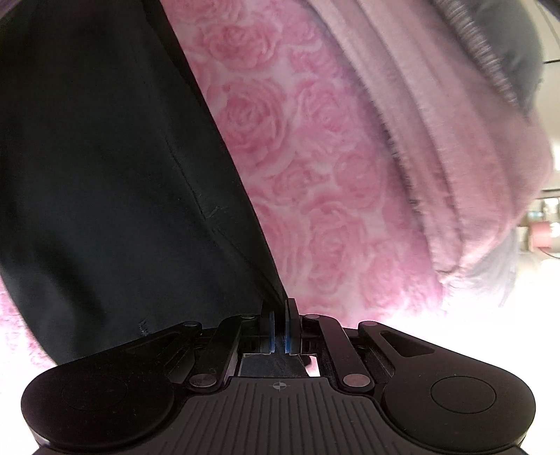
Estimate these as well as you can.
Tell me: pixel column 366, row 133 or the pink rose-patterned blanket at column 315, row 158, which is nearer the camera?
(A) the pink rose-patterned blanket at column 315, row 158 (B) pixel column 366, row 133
A
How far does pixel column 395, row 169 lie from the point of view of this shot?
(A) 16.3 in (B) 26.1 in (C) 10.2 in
A
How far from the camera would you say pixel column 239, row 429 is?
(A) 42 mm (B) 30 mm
A
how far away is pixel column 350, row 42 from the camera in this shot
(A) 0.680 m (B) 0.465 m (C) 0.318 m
C
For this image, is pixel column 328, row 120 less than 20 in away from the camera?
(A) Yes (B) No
A
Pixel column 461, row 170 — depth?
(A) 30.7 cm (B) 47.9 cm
A
